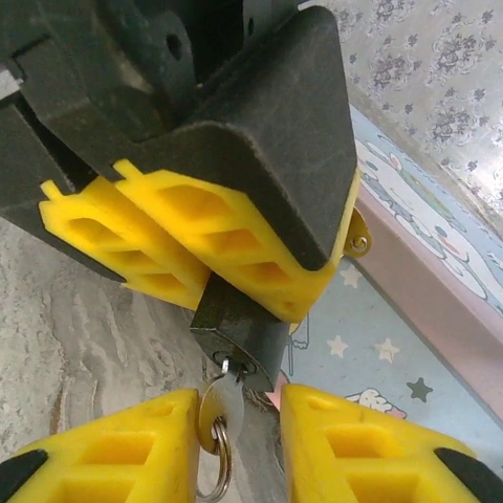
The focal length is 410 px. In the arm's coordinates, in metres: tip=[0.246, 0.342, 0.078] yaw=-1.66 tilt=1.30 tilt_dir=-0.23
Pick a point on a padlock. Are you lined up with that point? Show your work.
Padlock: at (238, 328)
Spot straight below the gripper: (241, 406)
Error right in the image ≈ -0.008 m
Error up in the image ≈ 0.010 m
Image right, in the arm's axes = (cos(yaw), sin(yaw)) = (cos(-1.66), sin(-1.66)) = (-0.089, -0.996)
Image up, in the arm's axes = (-sin(yaw), cos(yaw)) = (0.996, -0.089)
Move = error right · image right + error up · image up = -0.008 · (-0.089, -0.996) + 0.010 · (0.996, -0.089) = (0.011, 0.007) m
New position = tip + move = (0.246, 0.342) + (0.011, 0.007) = (0.257, 0.349) m
Distance to move = √(0.011² + 0.007²) = 0.013 m
Lined up (within 0.02 m)? 0.013 < 0.02, so yes
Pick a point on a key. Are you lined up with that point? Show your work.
Key: at (218, 403)
Spot straight below the gripper: (241, 406)
Error right in the image ≈ -0.007 m
Error up in the image ≈ -0.001 m
Image right, in the arm's axes = (cos(yaw), sin(yaw)) = (cos(-1.66), sin(-1.66)) = (-0.089, -0.996)
Image up, in the arm's axes = (-sin(yaw), cos(yaw)) = (0.996, -0.089)
Move = error right · image right + error up · image up = -0.007 · (-0.089, -0.996) + (-0.001) · (0.996, -0.089) = (0.000, 0.007) m
New position = tip + move = (0.246, 0.342) + (0.000, 0.007) = (0.246, 0.349) m
Distance to move = √(0.000² + 0.007²) = 0.007 m
Lined up (within 0.02 m)? 0.007 < 0.02, so yes
